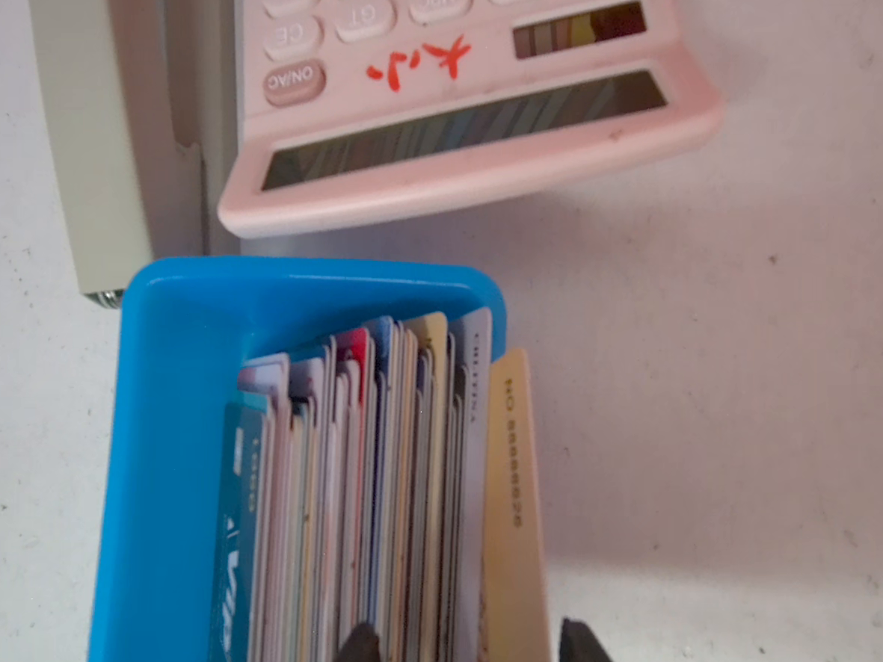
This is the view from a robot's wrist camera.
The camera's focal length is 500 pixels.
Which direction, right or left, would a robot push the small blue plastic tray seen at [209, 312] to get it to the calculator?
Right
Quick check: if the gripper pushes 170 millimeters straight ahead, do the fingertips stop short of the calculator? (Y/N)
N
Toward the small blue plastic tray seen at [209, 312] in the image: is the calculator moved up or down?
Down
